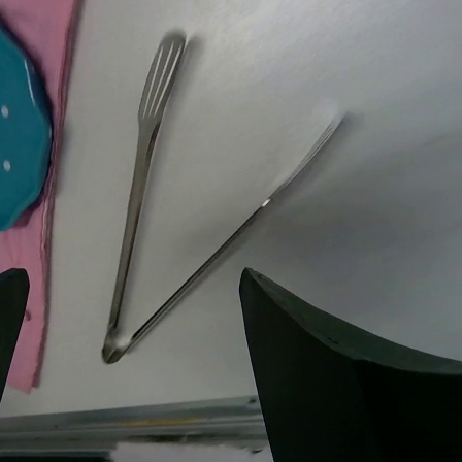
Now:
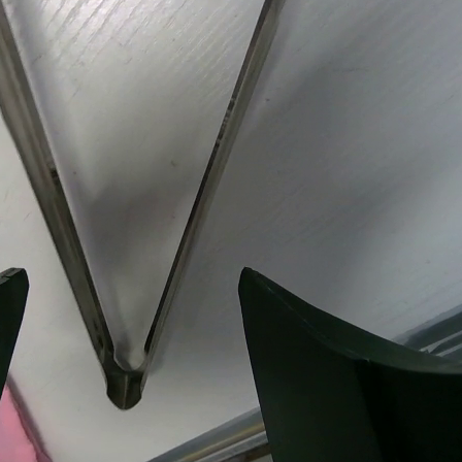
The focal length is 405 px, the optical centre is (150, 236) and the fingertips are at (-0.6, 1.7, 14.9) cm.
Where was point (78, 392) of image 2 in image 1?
[84, 344]
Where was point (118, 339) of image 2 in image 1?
[121, 324]
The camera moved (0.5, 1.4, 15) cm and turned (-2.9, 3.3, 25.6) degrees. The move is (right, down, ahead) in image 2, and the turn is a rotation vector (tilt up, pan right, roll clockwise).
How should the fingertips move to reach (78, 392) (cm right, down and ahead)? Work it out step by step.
In image 1: (84, 344)
Lens distortion: small
Corrected for the turn = (84, 344) rotated by (2.9, -3.3, -25.6) degrees = (110, 346)
Shift in y = 346 − 392 = -46 px
Pixels from centre = 346 − 236 = 110 px
Depth = (focal length × move down − pixels from centre × move ahead) / shift = (405 × 1.4 − 110 × 15) / (-46) = (567 − 1650) / (-46) = -1083 / (-46) = 23.5 cm
Right of the camera = (x − centre x) × depth / focal length = (78 − 150) × 23.5 / 405 = -4.2 cm
Down from the camera = (y − centre y) × depth / focal length = (392 − 236) × 23.5 / 405 = 9.1 cm
From the fingertips = (right, down, depth) − fingertips = (-4.2, 9.1, 23.5) − (-0.6, 1.7, 14.9) = (-3.6, 7.4, 8.6) cm
Between the fingers? no
